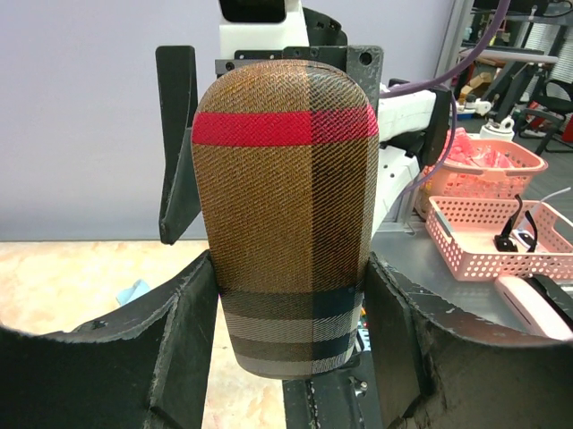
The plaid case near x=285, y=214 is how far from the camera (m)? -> 0.112 m
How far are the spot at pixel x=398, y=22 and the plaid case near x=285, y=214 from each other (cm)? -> 65.6 cm
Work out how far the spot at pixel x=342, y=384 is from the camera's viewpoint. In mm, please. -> 506 mm
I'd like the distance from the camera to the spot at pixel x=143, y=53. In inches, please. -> 25.0 in
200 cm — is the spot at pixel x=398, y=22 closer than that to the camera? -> Yes
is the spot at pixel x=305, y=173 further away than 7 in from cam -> No
